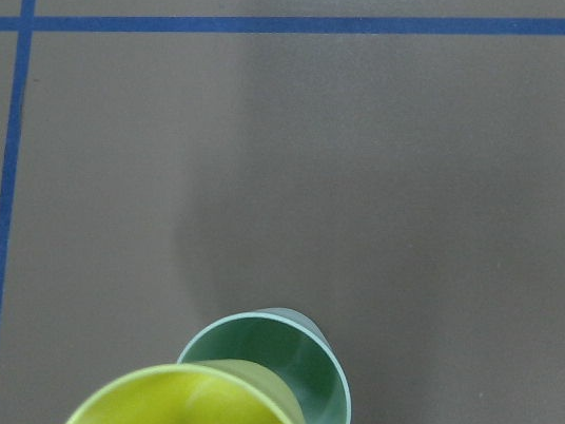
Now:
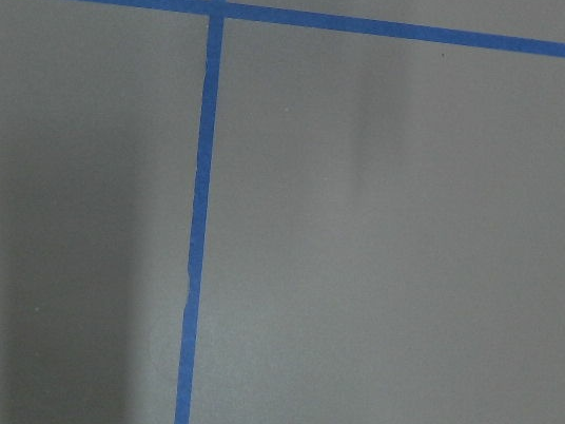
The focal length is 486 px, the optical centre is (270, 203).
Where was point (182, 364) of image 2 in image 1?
out of view
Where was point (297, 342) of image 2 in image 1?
out of view
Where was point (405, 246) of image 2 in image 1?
out of view
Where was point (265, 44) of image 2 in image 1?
out of view
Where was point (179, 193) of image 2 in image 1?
out of view
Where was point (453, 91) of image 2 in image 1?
out of view
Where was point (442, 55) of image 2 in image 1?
out of view
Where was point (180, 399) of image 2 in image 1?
out of view
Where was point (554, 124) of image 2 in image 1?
out of view
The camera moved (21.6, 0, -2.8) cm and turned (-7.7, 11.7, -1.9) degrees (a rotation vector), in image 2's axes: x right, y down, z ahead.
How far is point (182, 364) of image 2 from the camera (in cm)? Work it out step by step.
In image 1: out of view, so can't triangulate
Depth by eye: about 34.5 cm
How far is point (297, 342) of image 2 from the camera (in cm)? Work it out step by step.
In image 1: out of view, so can't triangulate
Depth by eye: about 35.1 cm
